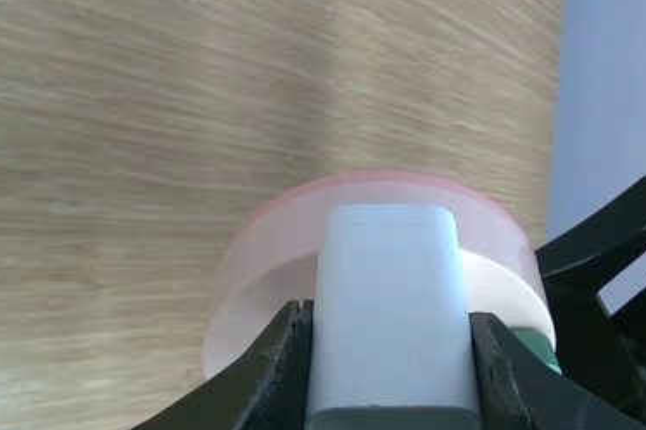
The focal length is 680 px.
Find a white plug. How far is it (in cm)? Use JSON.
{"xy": [387, 423], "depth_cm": 11.5}
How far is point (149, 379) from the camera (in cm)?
31.3
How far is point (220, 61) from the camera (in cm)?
33.2
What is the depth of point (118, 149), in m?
0.291
